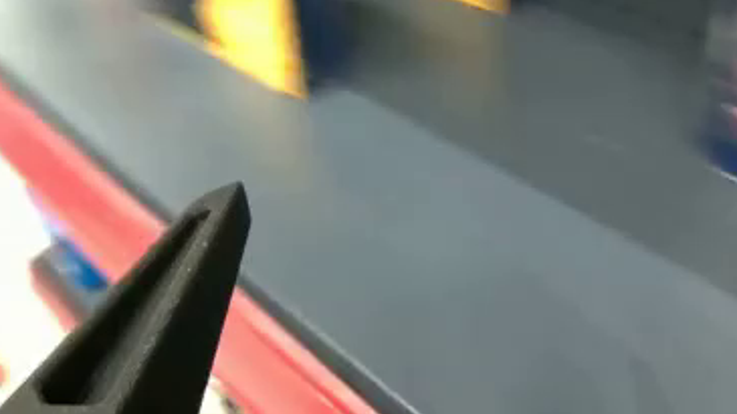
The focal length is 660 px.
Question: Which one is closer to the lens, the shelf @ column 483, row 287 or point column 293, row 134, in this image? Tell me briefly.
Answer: the shelf @ column 483, row 287

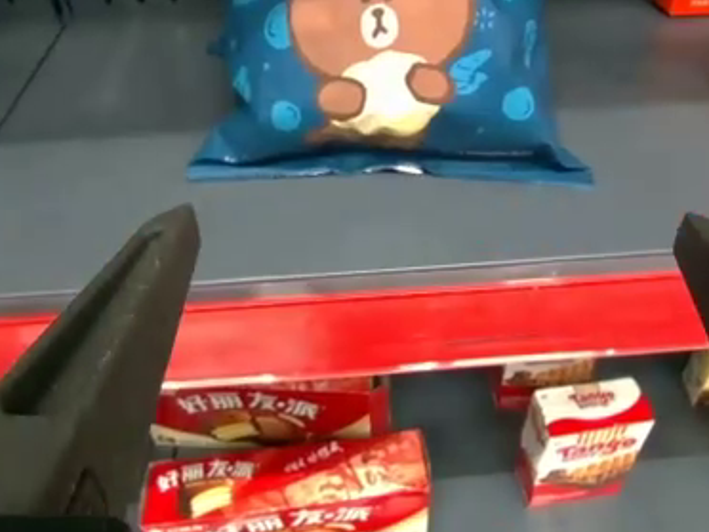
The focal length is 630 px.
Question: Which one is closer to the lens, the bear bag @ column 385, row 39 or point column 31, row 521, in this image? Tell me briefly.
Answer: point column 31, row 521

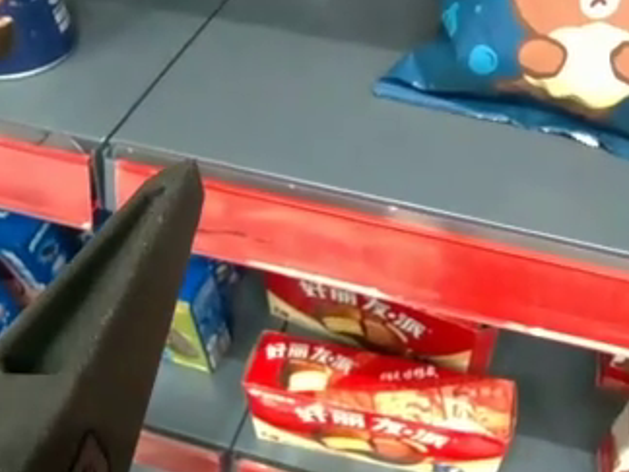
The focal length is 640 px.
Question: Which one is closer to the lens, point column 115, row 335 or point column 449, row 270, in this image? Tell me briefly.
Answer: point column 115, row 335

